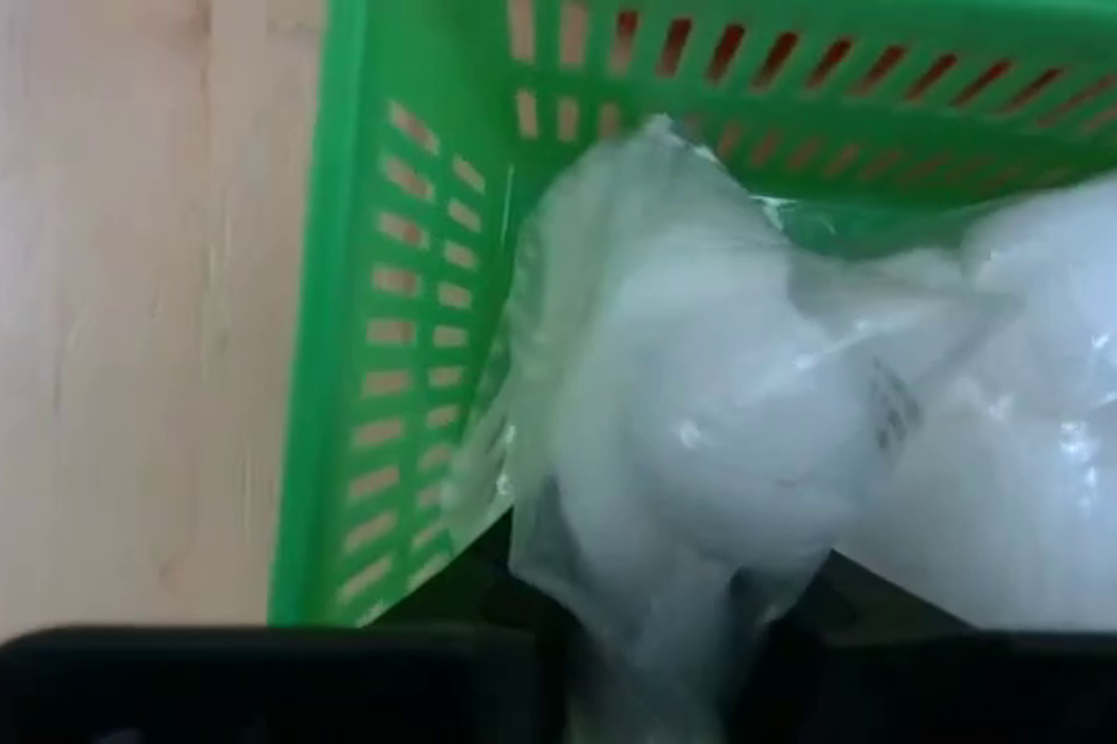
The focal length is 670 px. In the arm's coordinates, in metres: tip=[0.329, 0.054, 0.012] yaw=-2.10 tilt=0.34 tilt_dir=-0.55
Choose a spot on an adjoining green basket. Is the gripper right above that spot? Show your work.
Adjoining green basket: pixel (892, 104)
Spot straight below the gripper: (629, 489)
Error right in the picture ≈ 0.037 m
Error up in the picture ≈ 0.058 m
Picture right, in the arm's axes = (cos(yaw), sin(yaw)) = (cos(-2.10), sin(-2.10)) = (-0.505, -0.863)
Picture up, in the arm's axes = (-sin(yaw), cos(yaw)) = (0.863, -0.505)
Move = error right · picture right + error up · picture up = 0.037 · (-0.505, -0.863) + 0.058 · (0.863, -0.505) = (0.031, -0.061) m
Target = tip + move = (0.329, 0.054) + (0.031, -0.061) = (0.360, -0.007) m
Length of the move = √(0.031² + (-0.061)²) = 0.068 m
Lined up (within 0.02 m)? 0.068 ≥ 0.02, so no
